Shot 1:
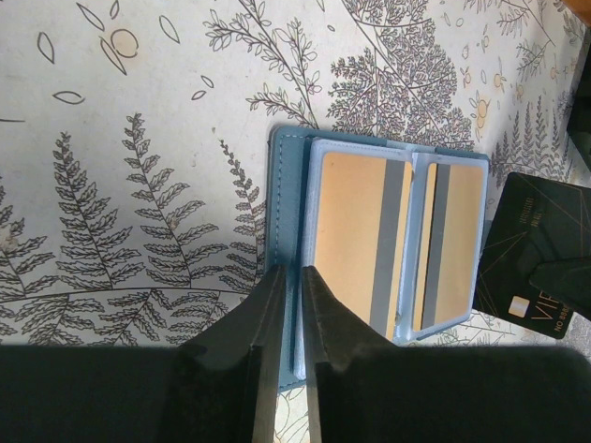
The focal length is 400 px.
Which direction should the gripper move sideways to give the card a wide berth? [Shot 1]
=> Left.
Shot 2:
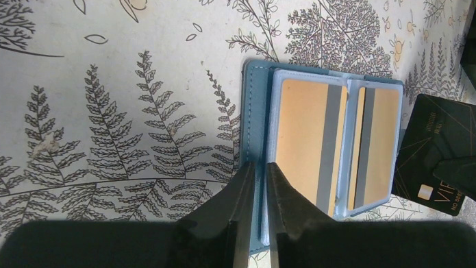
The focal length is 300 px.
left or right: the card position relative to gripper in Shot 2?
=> Right.
